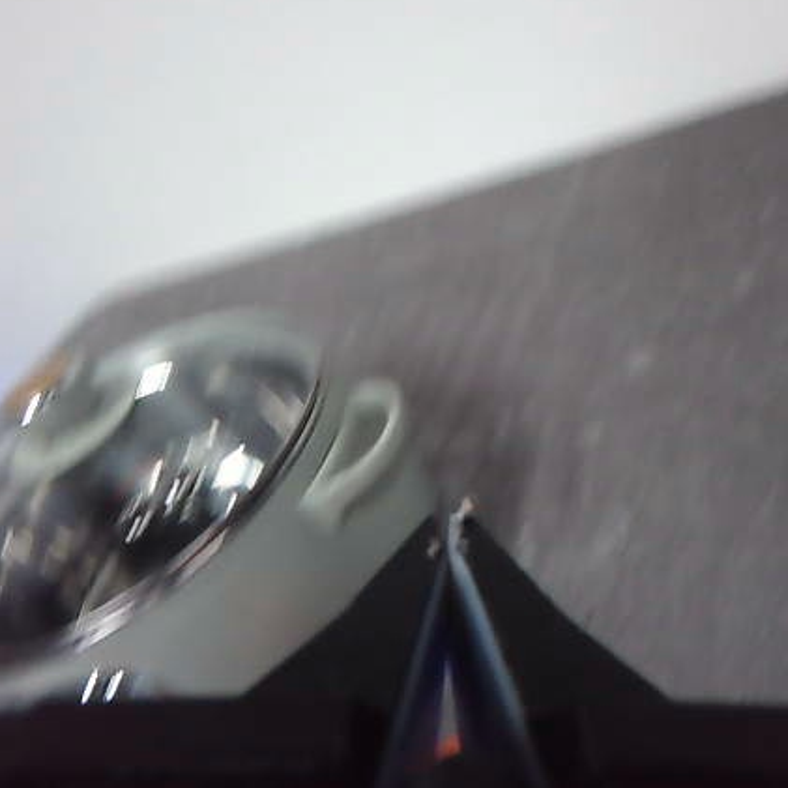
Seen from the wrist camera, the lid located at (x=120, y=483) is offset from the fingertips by 20.2 centimeters left.
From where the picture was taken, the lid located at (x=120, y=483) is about 52.4 centimeters away.
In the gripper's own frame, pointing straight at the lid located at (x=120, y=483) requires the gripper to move down.
